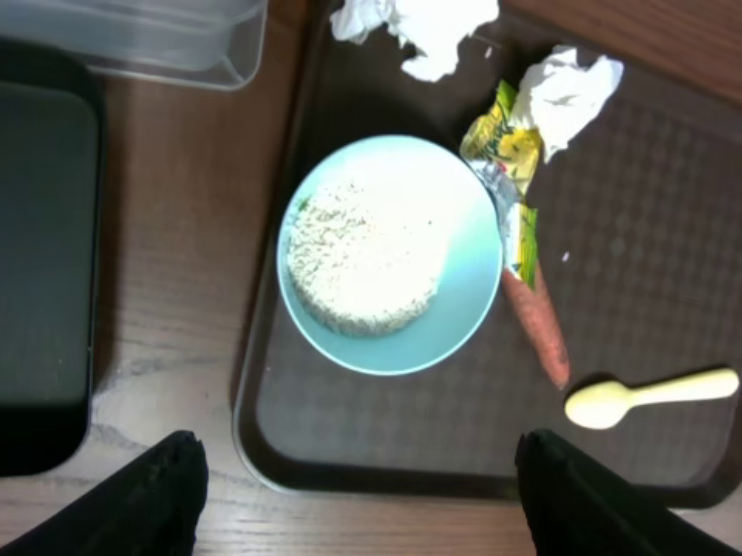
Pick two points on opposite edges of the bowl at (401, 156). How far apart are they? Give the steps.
Real size ≈ 12.1 cm
Edges: (389, 136), (389, 374)
Size in pixels = 374 − 136 = 238 px
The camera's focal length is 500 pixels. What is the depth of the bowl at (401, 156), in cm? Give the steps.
Depth = focal length × real size ÷ size in pixels = 500 × 12.1 ÷ 238 = 25.4 cm
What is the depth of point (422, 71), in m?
0.28
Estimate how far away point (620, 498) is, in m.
0.07
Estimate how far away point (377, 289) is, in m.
0.28
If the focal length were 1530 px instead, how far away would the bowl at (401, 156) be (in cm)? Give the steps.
Depth = focal length × real size ÷ size in pixels = 1530 × 12.1 ÷ 238 = 77.8 cm
